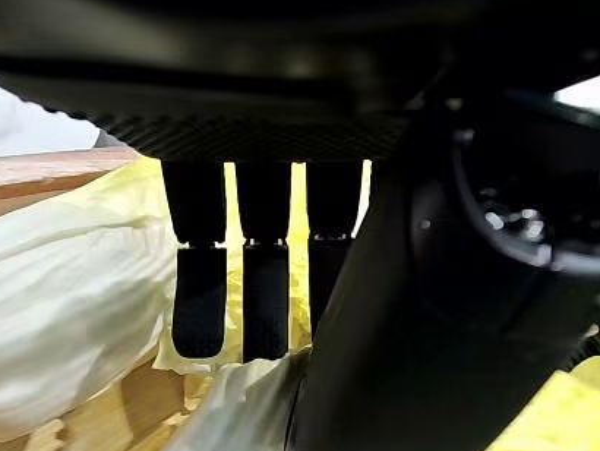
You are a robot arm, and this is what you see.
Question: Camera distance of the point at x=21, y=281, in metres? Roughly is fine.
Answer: 0.13 metres, roughly.

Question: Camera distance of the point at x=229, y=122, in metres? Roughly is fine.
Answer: 0.07 metres, roughly.

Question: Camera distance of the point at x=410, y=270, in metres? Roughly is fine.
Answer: 0.05 metres, roughly.

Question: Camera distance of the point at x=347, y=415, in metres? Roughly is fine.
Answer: 0.07 metres, roughly.

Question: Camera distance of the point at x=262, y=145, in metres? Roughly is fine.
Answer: 0.08 metres, roughly.

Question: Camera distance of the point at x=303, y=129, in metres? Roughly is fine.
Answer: 0.07 metres, roughly.

